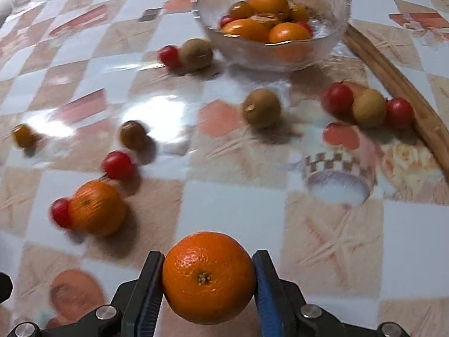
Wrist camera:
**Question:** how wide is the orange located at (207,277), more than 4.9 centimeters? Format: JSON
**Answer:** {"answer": false}

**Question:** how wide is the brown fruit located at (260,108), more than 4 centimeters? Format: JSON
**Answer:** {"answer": false}

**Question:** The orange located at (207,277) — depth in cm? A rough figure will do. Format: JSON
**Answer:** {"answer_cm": 10}

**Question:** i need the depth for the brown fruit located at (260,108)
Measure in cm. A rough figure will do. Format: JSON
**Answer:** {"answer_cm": 17}

